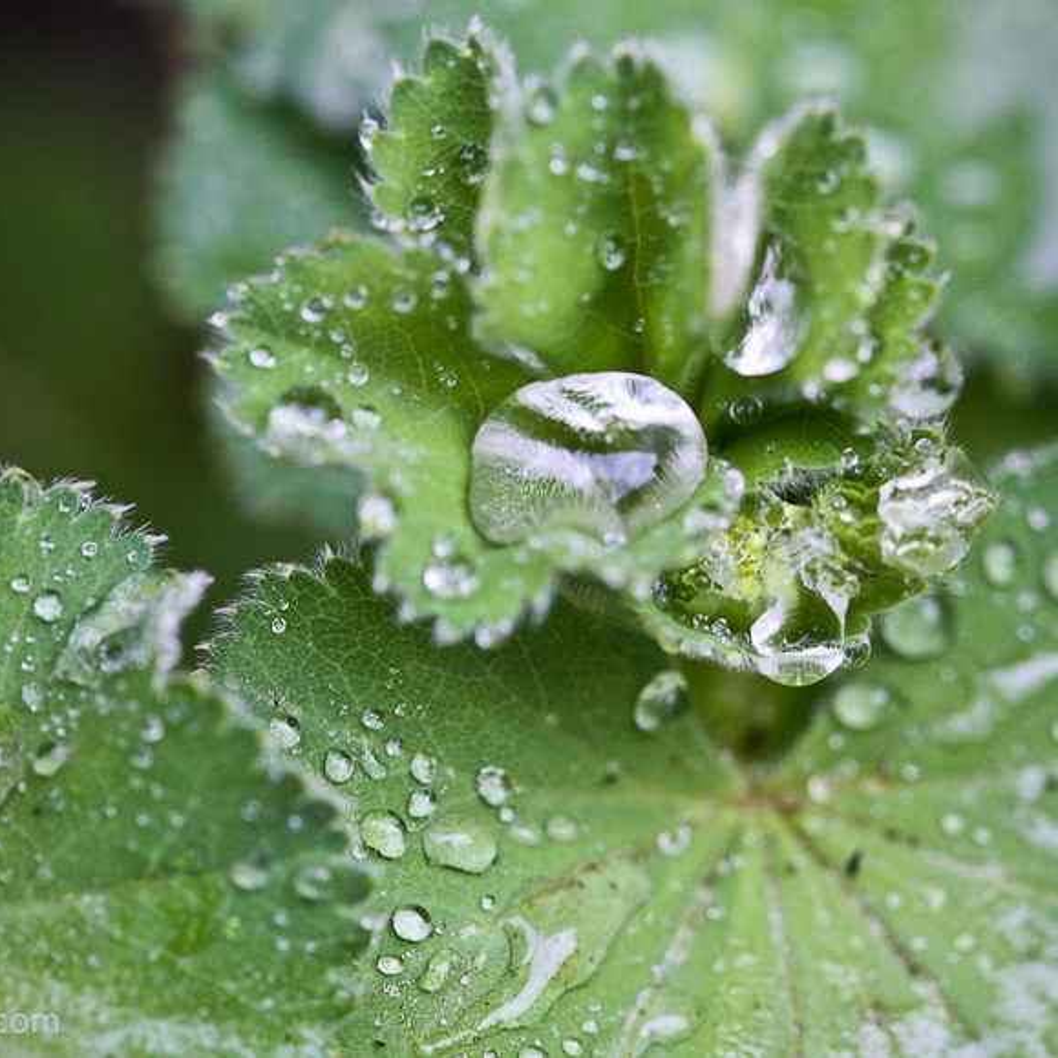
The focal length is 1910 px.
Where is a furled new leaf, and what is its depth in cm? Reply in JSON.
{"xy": [618, 364], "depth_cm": 5.9}
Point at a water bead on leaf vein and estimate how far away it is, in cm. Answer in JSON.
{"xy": [585, 457], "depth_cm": 5.6}
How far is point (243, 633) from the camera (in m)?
0.059
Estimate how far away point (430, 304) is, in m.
0.058
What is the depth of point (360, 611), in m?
0.060
